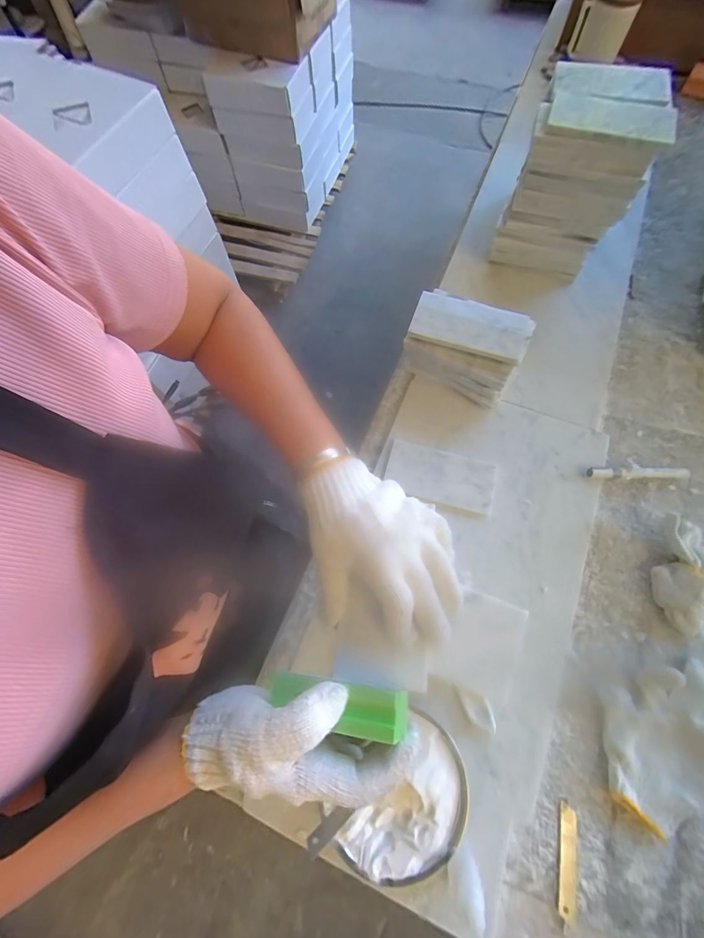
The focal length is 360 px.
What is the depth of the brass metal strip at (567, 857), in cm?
36.8
